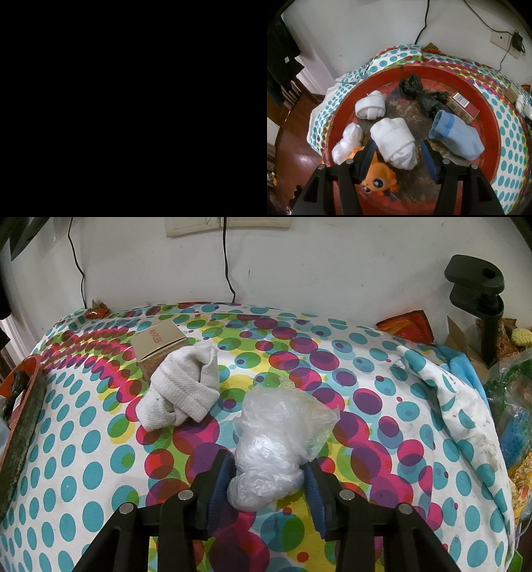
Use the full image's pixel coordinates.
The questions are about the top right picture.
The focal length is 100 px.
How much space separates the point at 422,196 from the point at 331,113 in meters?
0.428

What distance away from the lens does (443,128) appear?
12.2 centimetres

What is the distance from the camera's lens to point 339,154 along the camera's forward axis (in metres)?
0.135

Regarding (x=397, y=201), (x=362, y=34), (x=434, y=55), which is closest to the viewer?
(x=397, y=201)

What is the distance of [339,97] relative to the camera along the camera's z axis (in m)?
0.476

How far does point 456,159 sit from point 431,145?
5.4 centimetres

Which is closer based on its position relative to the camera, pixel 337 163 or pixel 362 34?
pixel 337 163

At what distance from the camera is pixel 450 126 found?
121 millimetres

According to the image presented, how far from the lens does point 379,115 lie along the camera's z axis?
0.604 feet

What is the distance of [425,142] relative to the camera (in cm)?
10.6

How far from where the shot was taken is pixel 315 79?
800 millimetres

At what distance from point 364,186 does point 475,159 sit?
0.629 ft

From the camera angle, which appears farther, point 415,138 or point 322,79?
point 322,79

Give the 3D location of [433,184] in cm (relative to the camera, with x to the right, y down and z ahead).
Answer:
(5.8, 11.4, 12.7)

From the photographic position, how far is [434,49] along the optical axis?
305mm

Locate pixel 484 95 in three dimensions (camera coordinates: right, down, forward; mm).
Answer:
(236, -50, 198)

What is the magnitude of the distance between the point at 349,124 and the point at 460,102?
7.92 inches

